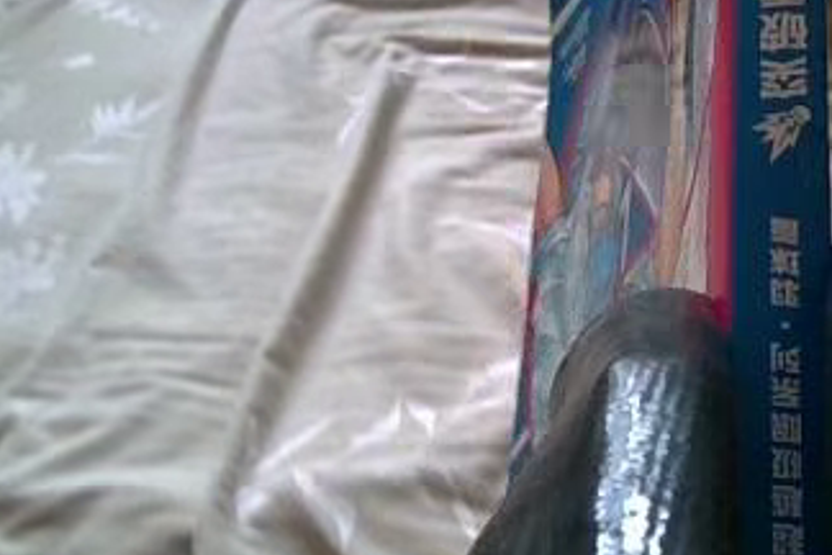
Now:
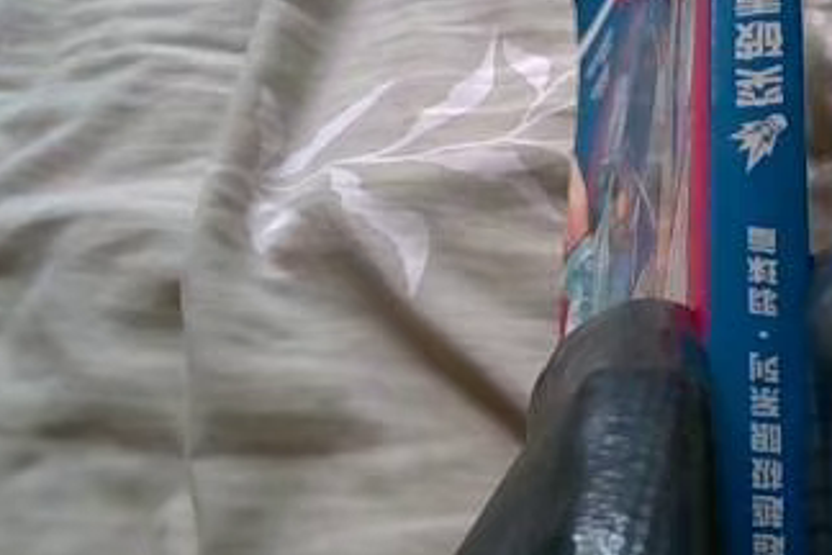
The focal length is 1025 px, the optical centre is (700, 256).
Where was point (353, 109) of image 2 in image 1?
[307, 433]
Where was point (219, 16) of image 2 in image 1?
[211, 362]
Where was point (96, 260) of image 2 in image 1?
[125, 519]
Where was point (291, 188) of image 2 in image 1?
[265, 480]
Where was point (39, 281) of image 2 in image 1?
[80, 531]
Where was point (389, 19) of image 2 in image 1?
[331, 374]
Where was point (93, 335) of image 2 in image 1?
out of view
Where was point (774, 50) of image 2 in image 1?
moved
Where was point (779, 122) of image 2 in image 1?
moved
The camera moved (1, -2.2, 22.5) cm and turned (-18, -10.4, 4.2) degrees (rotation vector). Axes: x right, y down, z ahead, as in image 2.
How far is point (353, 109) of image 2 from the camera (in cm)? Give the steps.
Match in image 1: (307, 433)
Lens distortion: small
Corrected for the turn = (307, 433) rotated by (18, 10.4, -4.2) degrees = (513, 127)
Shift in x = 513 − 353 = 160 px
Pixels from centre = 513 − 700 = -187 px
Depth = (focal length × move right − pixels from centre × move ahead) ÷ shift = (1025 × 1 − (-187) × 22.5) ÷ 160 = (1025 − (-4207.5)) ÷ 160 = 5232.5 ÷ 160 = 32.7 cm
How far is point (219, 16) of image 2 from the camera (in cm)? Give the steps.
Match in image 1: (211, 362)
Lens distortion: small
Corrected for the turn = (211, 362) rotated by (18, 10.4, -4.2) degrees = (417, 67)
Shift in x = 417 − 219 = 198 px
Pixels from centre = 417 − 700 = -283 px
Depth = (focal length × move right − pixels from centre × move ahead) ÷ shift = (1025 × 1 − (-283) × 22.5) ÷ 198 = (1025 − (-6367.5)) ÷ 198 = 7392.5 ÷ 198 = 37.3 cm
